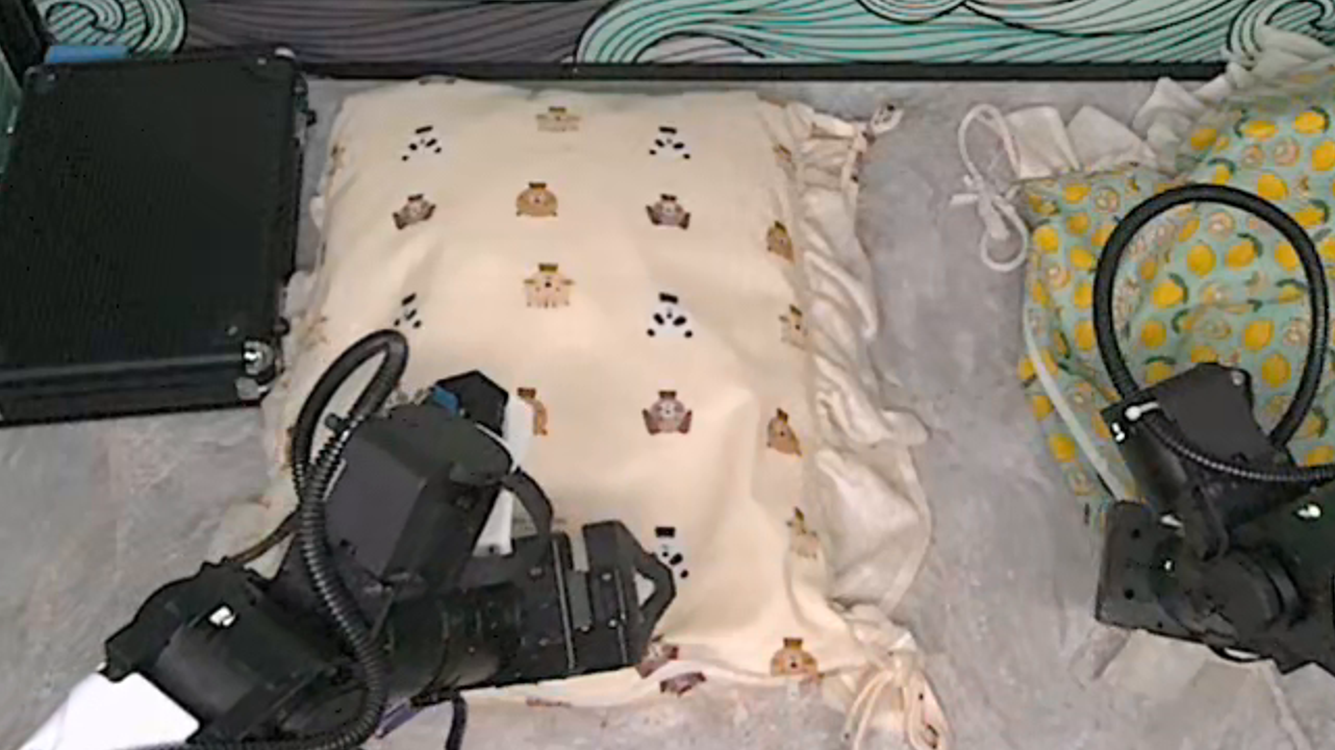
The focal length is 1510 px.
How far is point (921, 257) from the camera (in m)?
1.13
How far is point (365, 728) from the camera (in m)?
0.55
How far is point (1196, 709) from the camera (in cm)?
90.1
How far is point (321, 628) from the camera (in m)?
0.60
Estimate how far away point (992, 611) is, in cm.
94.2
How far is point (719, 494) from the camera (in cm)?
89.5
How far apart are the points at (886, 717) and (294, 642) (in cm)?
43.4
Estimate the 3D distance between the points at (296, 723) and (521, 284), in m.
0.42
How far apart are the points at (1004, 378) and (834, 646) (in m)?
0.26
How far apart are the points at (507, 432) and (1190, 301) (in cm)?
54.3
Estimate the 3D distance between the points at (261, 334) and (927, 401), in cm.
45.2
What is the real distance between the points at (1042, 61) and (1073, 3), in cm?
6.2
